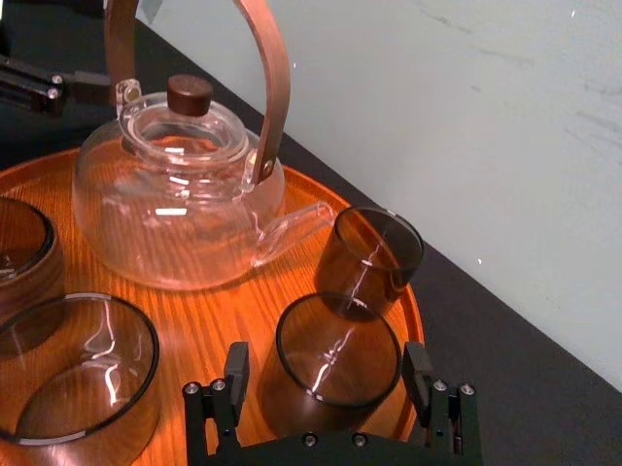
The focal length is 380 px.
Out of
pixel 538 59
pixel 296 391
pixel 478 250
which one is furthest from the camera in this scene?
pixel 478 250

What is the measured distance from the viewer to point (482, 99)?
31.6 cm

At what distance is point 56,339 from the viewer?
183mm

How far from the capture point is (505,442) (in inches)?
9.70

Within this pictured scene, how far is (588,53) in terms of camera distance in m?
0.259

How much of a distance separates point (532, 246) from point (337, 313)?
0.211m

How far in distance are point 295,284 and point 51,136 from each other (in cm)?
27.7

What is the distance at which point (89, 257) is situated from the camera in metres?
0.265

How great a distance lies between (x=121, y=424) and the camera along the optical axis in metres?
0.146

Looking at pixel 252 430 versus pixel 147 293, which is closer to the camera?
pixel 252 430

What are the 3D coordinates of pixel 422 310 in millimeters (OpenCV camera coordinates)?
(90, 59, 316)

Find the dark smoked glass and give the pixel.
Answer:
(339, 362)

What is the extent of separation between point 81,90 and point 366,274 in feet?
0.679

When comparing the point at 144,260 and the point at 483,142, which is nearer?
the point at 144,260

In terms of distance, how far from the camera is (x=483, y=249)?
0.358m

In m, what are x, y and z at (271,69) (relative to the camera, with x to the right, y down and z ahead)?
(-0.020, -0.084, 0.188)

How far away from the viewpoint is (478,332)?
313 millimetres

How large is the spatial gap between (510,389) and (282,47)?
27.7 centimetres
